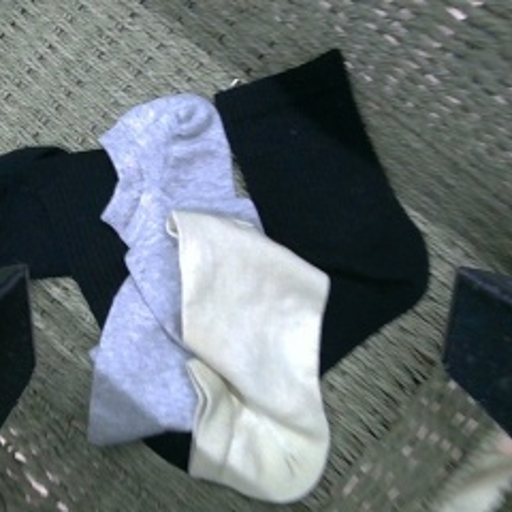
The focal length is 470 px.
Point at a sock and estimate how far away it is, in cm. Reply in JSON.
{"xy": [333, 214], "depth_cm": 24.8}
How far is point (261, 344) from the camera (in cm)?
22.7
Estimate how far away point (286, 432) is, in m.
0.241
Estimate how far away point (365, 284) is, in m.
0.245
